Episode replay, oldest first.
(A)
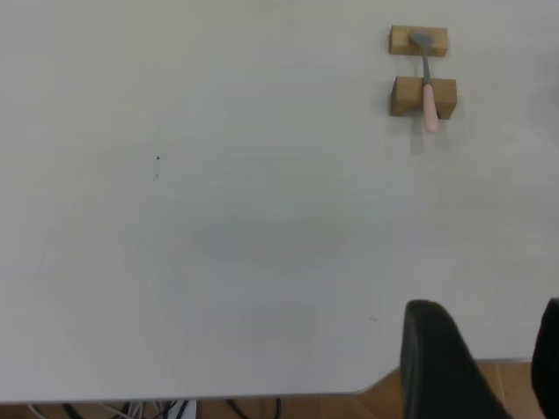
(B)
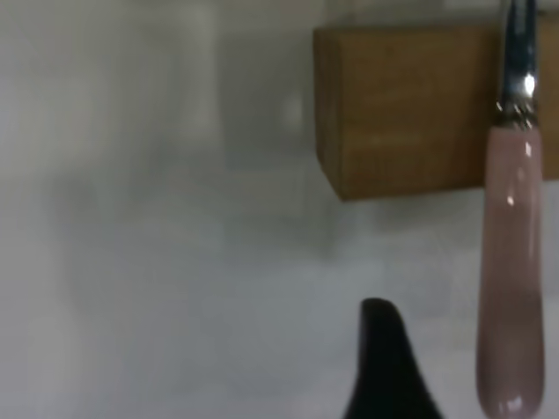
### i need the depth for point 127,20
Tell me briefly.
Around 4.9 inches.

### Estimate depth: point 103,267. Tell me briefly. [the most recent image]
About 5.8 inches from the camera.

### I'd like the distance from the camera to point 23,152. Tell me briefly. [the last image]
The camera is 5.2 inches from point 23,152.

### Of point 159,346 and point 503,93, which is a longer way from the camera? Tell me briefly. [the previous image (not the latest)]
Point 503,93 is farther.

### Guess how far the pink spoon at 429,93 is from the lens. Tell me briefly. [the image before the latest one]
Approximately 21.0 inches.

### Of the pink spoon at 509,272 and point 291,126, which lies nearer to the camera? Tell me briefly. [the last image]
That's the pink spoon at 509,272.

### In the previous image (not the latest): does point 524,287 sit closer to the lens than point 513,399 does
yep

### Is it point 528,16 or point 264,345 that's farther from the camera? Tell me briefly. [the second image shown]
That's point 264,345.

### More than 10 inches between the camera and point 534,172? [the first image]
yep

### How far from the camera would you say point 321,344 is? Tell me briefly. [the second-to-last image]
The camera is 18.3 inches from point 321,344.

